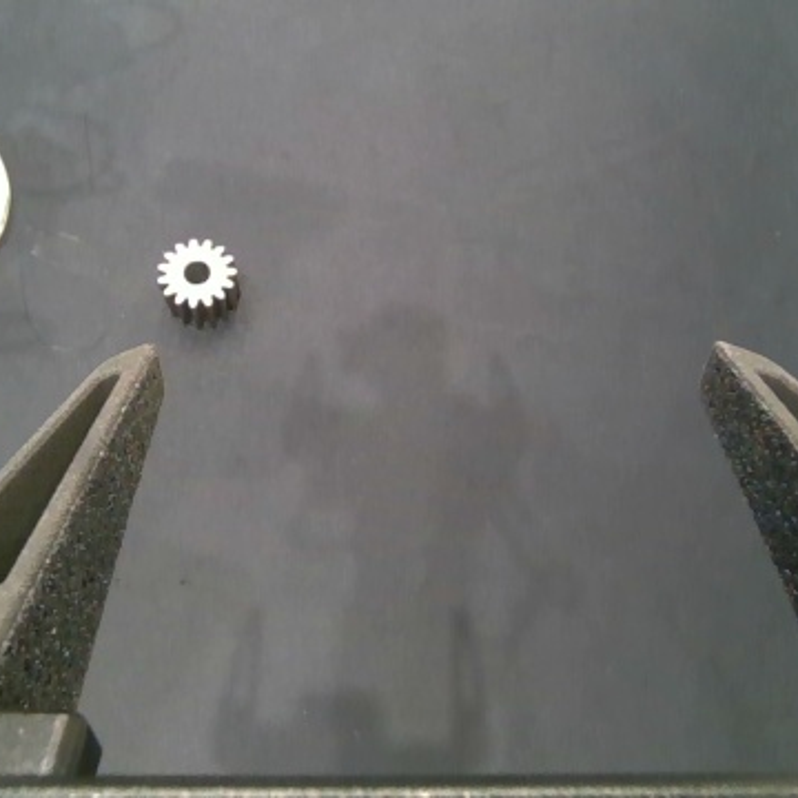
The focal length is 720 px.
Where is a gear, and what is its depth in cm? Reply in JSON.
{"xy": [196, 269], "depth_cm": 39.8}
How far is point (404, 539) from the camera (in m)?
0.377
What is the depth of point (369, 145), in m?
0.456
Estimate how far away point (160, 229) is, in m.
0.426
